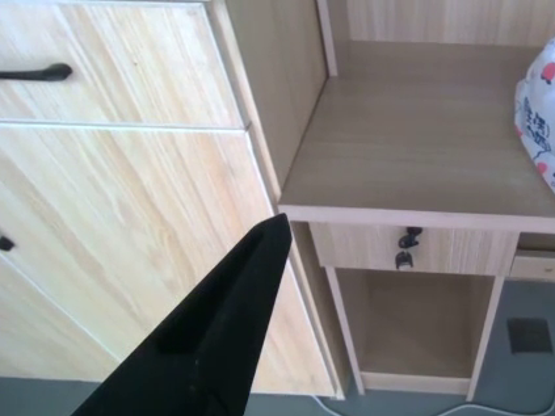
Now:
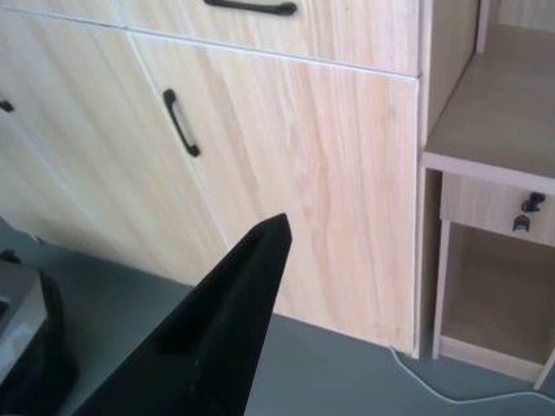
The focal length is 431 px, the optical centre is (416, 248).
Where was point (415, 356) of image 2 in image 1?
[340, 397]
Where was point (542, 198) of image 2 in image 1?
[419, 231]
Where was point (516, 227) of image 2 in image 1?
[399, 264]
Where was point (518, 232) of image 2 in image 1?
[404, 268]
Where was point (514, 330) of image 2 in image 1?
[435, 347]
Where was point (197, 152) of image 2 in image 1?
[10, 245]
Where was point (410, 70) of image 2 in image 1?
[233, 122]
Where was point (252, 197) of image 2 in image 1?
[99, 279]
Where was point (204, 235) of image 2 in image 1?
[56, 327]
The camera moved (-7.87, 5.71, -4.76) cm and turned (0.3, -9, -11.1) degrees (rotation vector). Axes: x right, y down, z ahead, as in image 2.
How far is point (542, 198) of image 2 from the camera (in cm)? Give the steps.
In image 1: (419, 231)
Lens distortion: small
Without the rotation = (419, 231) rotated by (-0.3, 9, 11.1) degrees = (490, 241)
Parallax in x = 490 − 542 = -52 px
Pixels from centre = 490 − 416 = 74 px
Depth = (focal length × move right − pixels from centre × move ahead) / parallax = (431 × (-7.87) − 74 × (-4.76)) / (-52) = (-3391.97 − (-352.24)) / (-52) = -3039.73 / (-52) = 58.5 cm
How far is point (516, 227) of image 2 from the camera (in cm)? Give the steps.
In image 1: (399, 264)
Lens distortion: small
Without the rotation = (399, 264) rotated by (-0.3, 9, 11.1) degrees = (464, 269)
Parallax in x = 464 − 516 = -52 px
Pixels from centre = 464 − 416 = 48 px
Depth = (focal length × move right − pixels from centre × move ahead) / parallax = (431 × (-7.87) − 48 × (-4.76)) / (-52) = (-3391.97 − (-228.48)) / (-52) = -3163.49 / (-52) = 60.8 cm
